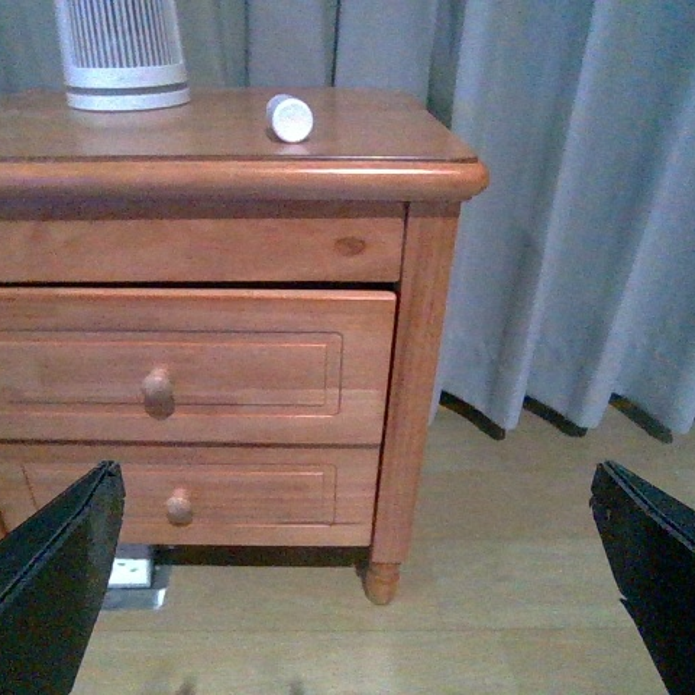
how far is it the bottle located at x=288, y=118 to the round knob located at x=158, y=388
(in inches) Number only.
9.2
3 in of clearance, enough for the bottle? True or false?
True
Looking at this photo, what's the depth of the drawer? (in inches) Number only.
18.3
